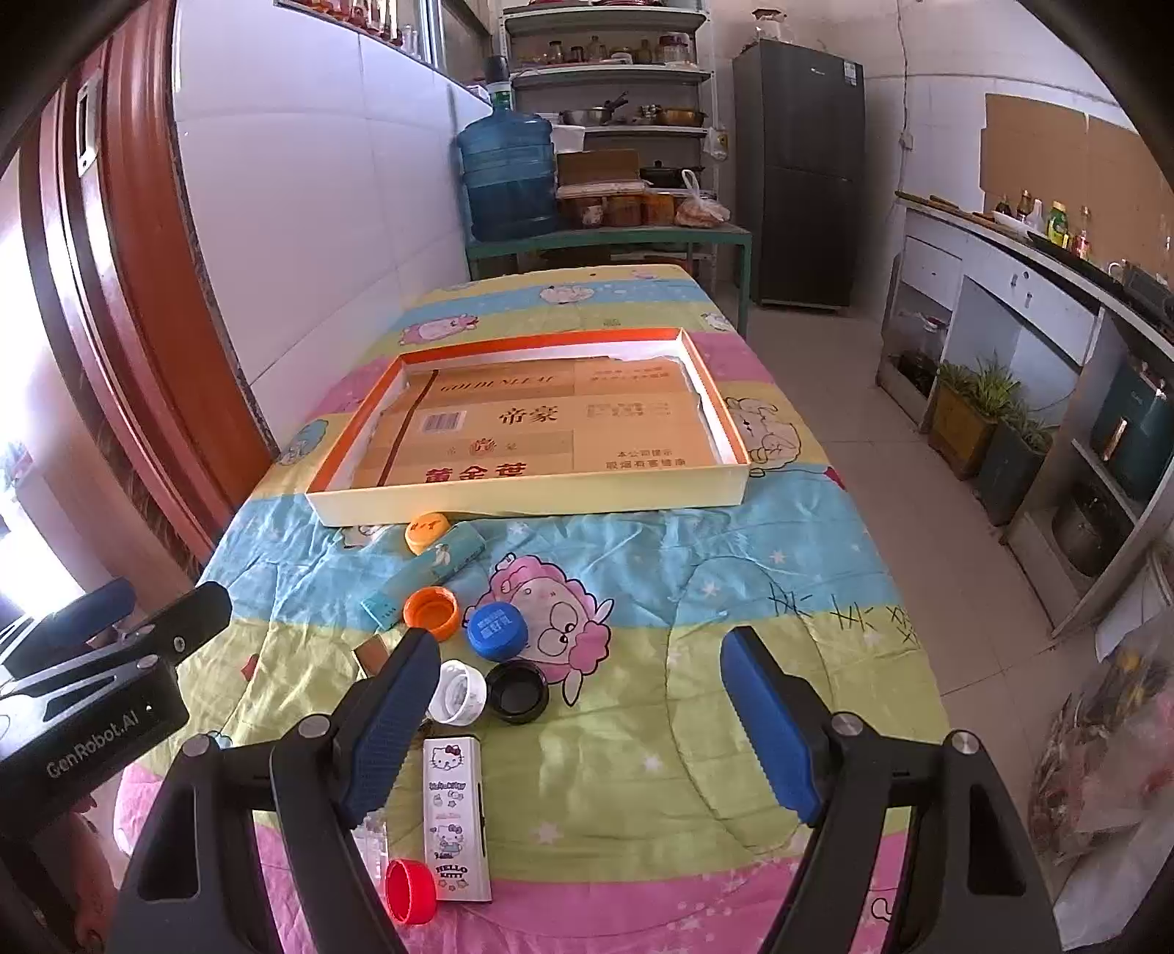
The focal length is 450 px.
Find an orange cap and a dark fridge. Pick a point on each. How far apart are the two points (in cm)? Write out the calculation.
Orange cap: pixel (425, 528), depth ≈ 27.2 cm
Dark fridge: pixel (780, 170), depth ≈ 150.5 cm
Difference across the image ≈ 191.6 cm
Depth difference = 150.5 - 27.2 = 123.3 cm
Distance = √(difference across the image² + depth difference²) = √(191.6² + 123.3²) = 227.8 cm
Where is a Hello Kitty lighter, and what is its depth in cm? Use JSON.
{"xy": [454, 836], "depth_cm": 14.3}
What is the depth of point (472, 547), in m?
0.264
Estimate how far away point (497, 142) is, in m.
0.896
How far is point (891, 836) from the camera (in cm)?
12.4
